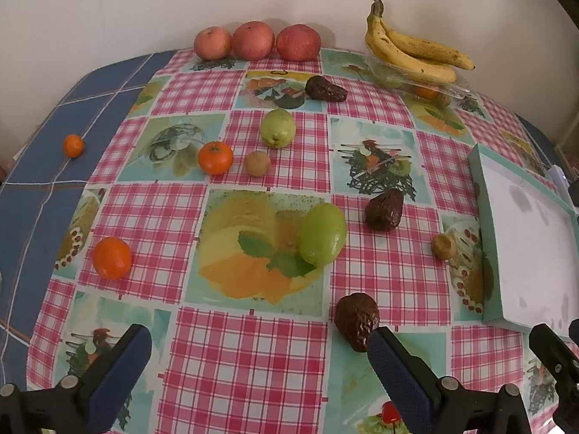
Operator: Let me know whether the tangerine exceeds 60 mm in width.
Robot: no
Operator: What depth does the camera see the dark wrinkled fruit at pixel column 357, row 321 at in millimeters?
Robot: 172 mm
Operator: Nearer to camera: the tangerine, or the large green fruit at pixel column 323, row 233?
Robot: the large green fruit
